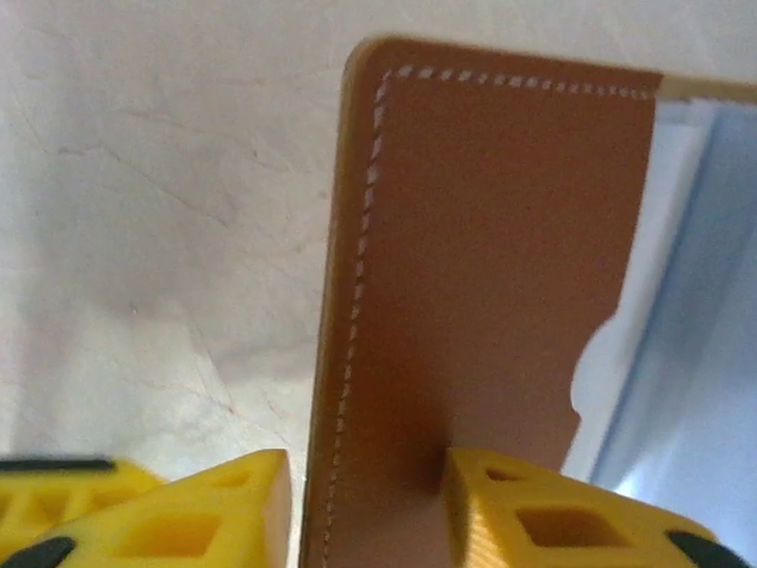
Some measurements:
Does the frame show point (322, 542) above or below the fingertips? In the frame, point (322, 542) is below the fingertips.
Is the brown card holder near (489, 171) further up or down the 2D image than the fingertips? In the 2D image, the brown card holder near (489, 171) appears further up.
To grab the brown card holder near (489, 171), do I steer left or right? Easy: right.
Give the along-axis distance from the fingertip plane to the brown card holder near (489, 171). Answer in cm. About 0.7 centimetres, forward only.
